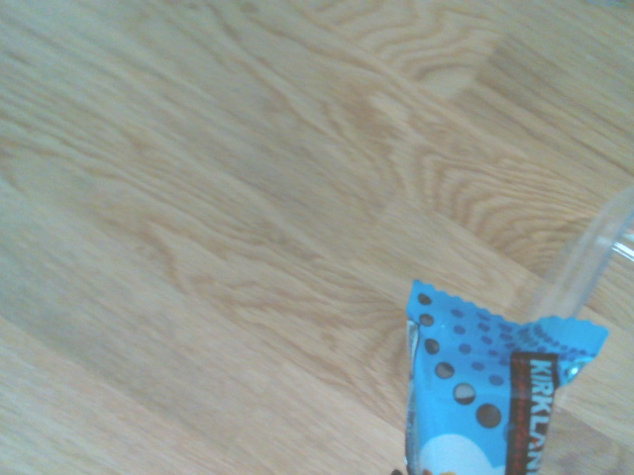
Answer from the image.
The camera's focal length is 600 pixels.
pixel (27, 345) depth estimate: 0.280 meters
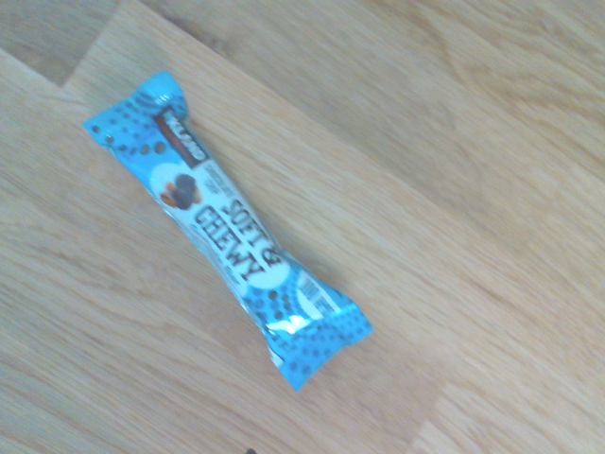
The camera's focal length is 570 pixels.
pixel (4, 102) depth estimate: 0.243 meters
